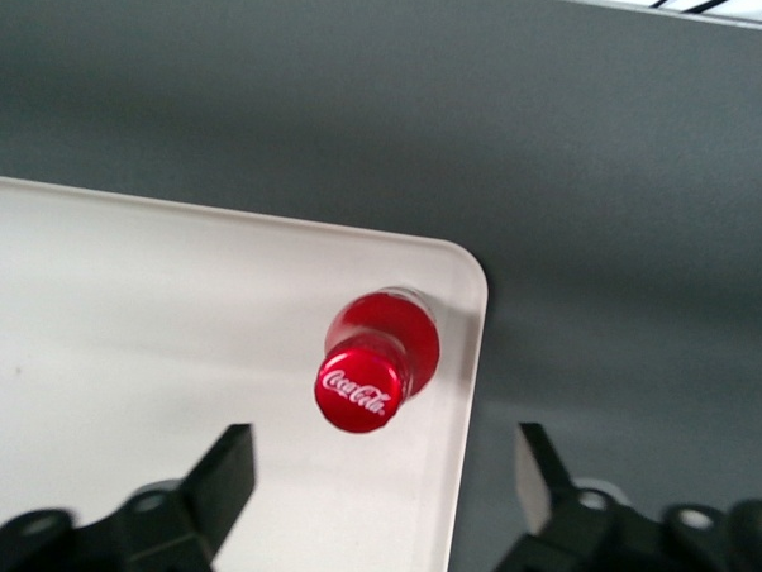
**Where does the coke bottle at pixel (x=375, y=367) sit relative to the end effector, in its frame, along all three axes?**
Head 0.3 cm left, 1.5 cm up and 2.2 cm forward.

